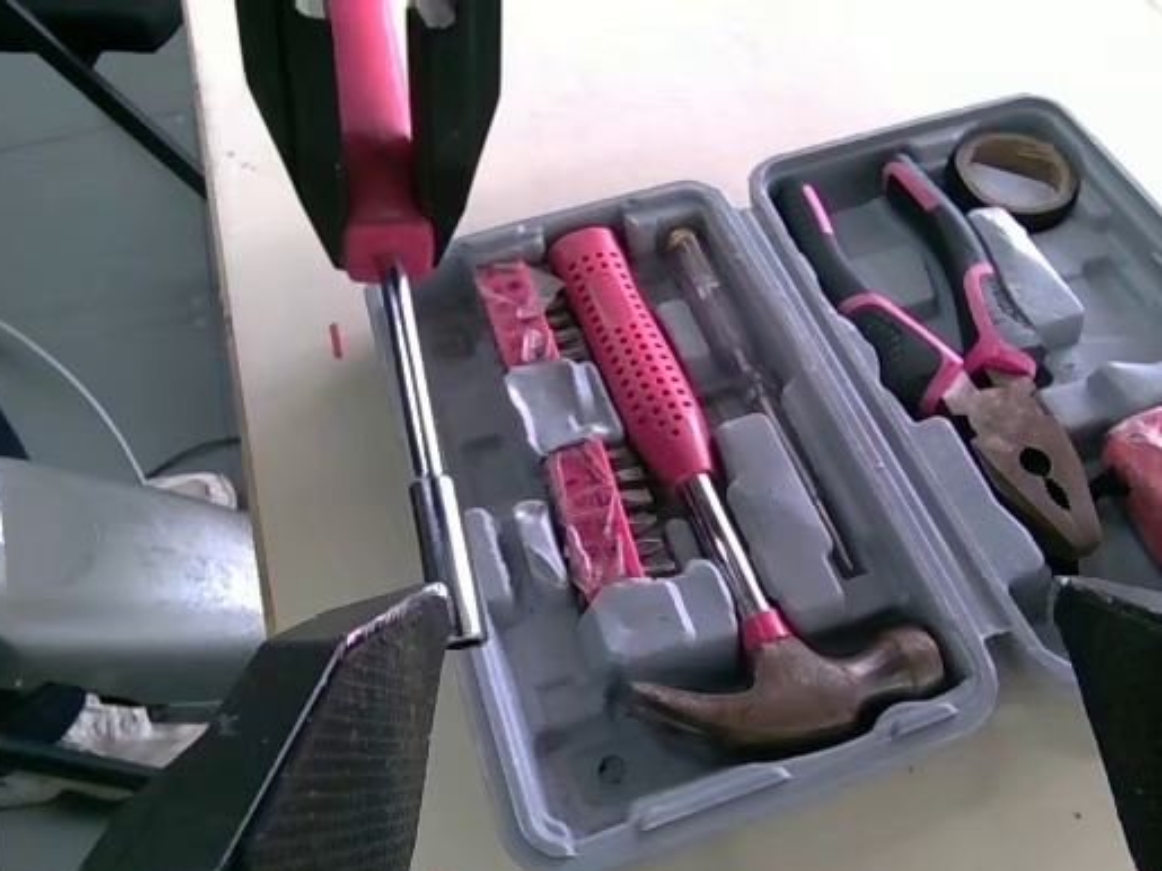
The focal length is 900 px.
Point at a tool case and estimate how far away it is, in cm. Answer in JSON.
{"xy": [596, 788], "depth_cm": 20.6}
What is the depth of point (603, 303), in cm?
27.2
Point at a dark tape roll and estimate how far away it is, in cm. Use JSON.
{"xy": [1007, 152], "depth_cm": 30.7}
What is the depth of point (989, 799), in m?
0.208
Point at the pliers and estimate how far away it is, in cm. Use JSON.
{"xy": [1023, 450], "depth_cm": 24.0}
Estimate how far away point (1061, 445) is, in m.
0.240
